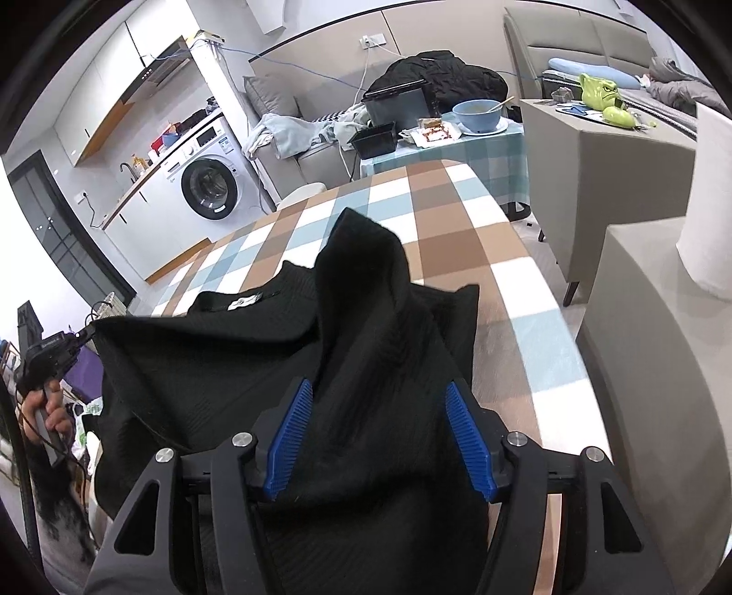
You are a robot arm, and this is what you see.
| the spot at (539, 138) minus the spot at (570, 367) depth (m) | 0.38 |
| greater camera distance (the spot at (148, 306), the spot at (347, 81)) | spot at (148, 306) |
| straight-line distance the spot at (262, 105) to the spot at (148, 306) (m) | 2.16 |
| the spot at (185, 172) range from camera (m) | 1.60 |
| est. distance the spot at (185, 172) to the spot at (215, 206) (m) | 0.41 |
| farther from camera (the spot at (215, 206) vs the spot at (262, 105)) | spot at (215, 206) |
